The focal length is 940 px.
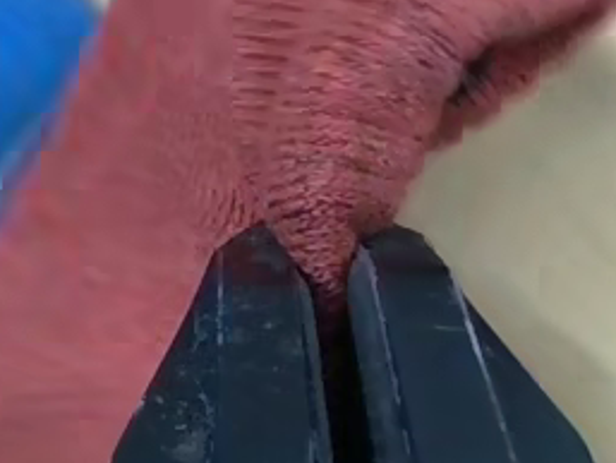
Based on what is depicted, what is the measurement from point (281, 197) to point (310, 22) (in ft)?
0.060

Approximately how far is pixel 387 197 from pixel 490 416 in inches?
1.13

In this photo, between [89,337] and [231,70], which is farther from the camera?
[89,337]

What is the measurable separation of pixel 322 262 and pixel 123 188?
39mm

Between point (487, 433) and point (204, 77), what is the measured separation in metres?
0.051

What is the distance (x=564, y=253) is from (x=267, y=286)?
7.5 cm

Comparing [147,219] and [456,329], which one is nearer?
[456,329]

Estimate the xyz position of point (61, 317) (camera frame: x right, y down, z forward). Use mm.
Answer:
(-33, 11, 123)

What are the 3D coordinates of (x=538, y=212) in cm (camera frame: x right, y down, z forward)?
(3.4, -0.3, 14.3)

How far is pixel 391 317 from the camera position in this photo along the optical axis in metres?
0.076

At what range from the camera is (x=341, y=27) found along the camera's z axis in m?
0.092

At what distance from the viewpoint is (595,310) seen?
0.143 m

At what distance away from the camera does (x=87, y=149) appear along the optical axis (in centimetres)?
12.0

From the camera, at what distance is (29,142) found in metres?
0.139

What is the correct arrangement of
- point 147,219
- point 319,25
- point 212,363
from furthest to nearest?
point 147,219, point 319,25, point 212,363

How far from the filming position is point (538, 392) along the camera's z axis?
2.85 inches

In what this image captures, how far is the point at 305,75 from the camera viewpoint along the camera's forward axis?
0.092 metres

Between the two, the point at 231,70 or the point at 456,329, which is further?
the point at 231,70

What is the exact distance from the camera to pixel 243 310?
0.078 meters

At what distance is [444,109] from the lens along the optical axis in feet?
0.342

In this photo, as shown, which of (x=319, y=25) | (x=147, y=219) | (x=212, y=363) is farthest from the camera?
(x=147, y=219)

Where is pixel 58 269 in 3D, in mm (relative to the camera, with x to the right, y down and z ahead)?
(-33, 5, 123)
